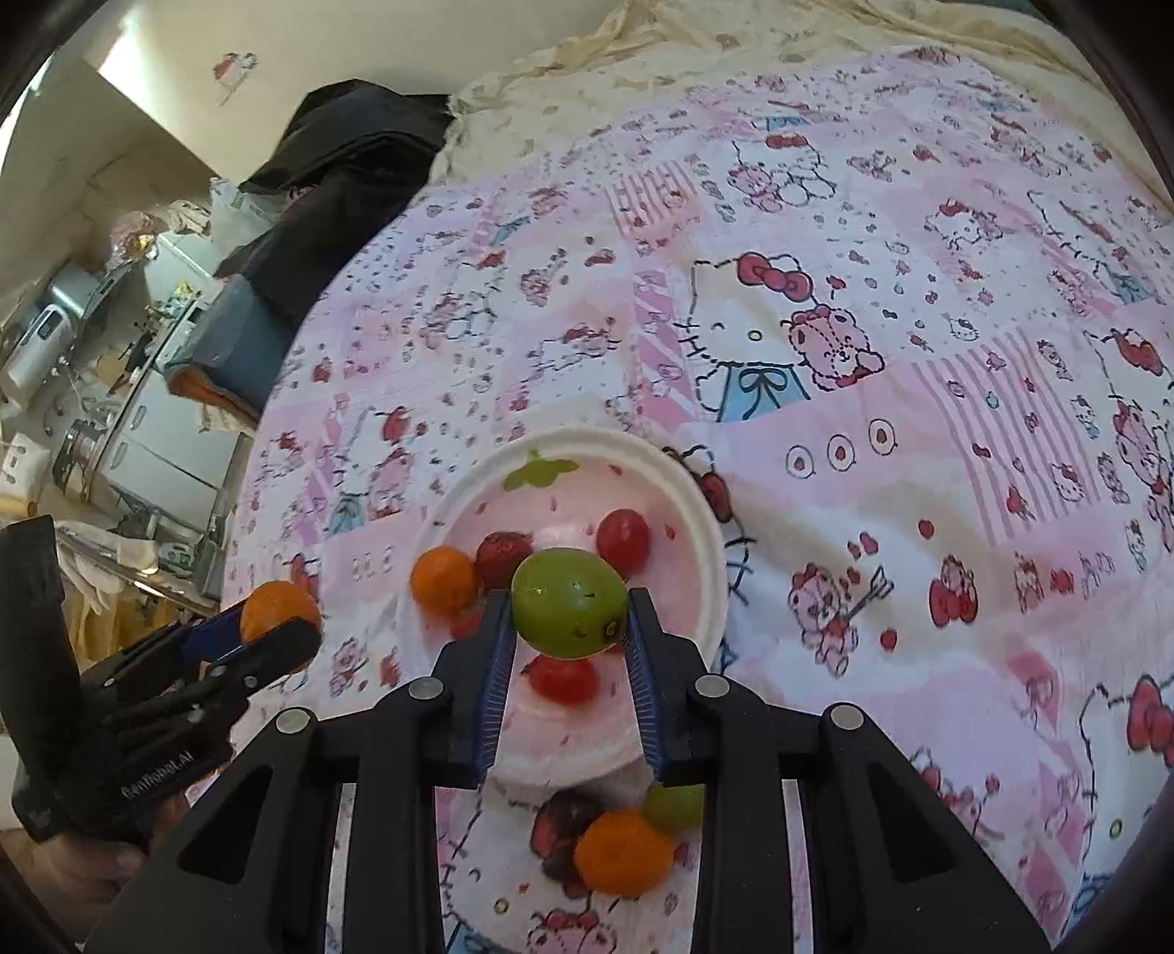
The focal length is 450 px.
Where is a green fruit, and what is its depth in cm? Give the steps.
Location: (569, 601)
Opposite edges: (568, 548), (568, 659)
Size in pixels = 659 - 548 = 111 px
Physical size ≈ 3.1 cm
Depth = focal length · physical size / size in pixels = 450 · 3.1 / 111 = 12.6 cm
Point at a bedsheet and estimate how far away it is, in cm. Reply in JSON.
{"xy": [870, 289], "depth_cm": 20.6}
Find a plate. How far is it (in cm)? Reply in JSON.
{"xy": [552, 485], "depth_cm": 28.0}
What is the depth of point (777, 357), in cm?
22.6
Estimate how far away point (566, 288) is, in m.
0.356
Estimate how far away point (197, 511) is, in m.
1.878
